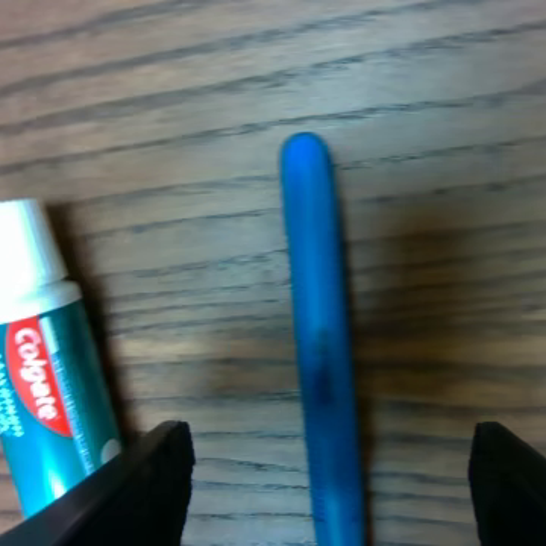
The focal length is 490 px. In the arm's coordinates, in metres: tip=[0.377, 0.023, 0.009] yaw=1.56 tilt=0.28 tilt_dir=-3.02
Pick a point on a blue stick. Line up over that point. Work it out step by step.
Blue stick: at (316, 304)
Where the gripper would land: (323, 435)
Gap right in the image ≈ -0.001 m
Gap up in the image ≈ 0.028 m
Image right, in the arm's axes = (cos(yaw), sin(yaw)) = (cos(1.56), sin(1.56)) = (0.011, 1.000)
Image up, in the arm's axes = (-sin(yaw), cos(yaw)) = (-1.000, 0.011)
Move = gap right × image right + gap up × image up = -0.001 × (0.011, 1.000) + 0.028 × (-1.000, 0.011) = (-0.028, -0.001) m
Goal = tip + move = (0.377, 0.023) + (-0.028, -0.001) = (0.349, 0.022) m
Length of the move = √((-0.028)² + (-0.001)²) = 0.028 m
Already lined up (within 0.02 m)? 0.028 ≥ 0.02, so no
